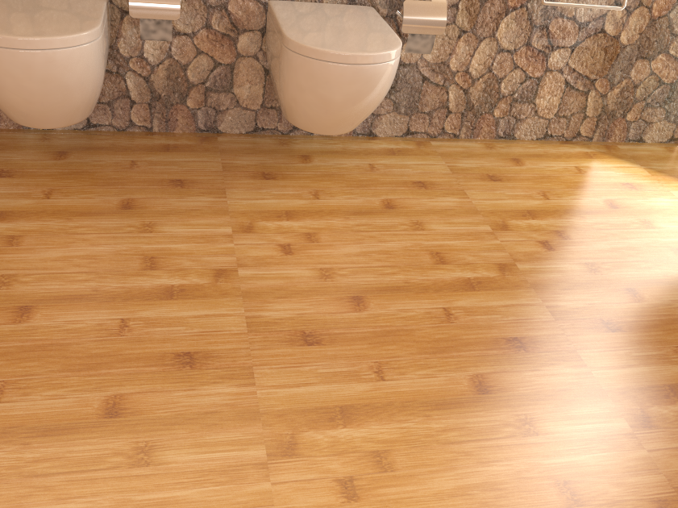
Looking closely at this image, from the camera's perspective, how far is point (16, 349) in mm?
1604

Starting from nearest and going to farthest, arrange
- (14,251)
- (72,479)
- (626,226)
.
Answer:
1. (72,479)
2. (14,251)
3. (626,226)

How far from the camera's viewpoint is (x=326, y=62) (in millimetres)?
2031

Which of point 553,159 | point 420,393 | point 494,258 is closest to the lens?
point 420,393

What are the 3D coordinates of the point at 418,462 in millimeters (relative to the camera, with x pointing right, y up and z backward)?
(164, -429, -1486)

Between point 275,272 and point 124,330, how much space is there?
45cm

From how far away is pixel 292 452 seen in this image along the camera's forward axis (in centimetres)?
146

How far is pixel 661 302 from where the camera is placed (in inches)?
82.1

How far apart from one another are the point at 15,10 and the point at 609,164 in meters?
2.19

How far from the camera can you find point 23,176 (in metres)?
2.22

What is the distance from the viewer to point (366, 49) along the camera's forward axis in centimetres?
206

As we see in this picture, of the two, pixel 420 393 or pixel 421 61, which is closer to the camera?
pixel 420 393

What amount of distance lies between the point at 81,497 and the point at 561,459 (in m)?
0.98

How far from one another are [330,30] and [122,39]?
718 millimetres

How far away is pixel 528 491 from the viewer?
4.79 ft

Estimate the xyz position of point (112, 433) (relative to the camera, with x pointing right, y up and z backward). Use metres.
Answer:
(-0.46, -0.36, -1.45)

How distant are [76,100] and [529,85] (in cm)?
168

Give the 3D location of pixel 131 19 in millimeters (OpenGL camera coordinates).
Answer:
(-684, 770, -2325)

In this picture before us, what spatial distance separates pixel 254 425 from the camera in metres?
1.51

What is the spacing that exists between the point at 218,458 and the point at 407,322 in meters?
0.64

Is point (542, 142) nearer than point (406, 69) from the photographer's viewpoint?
No

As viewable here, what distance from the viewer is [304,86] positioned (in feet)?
6.93

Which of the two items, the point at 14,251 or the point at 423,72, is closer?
the point at 14,251
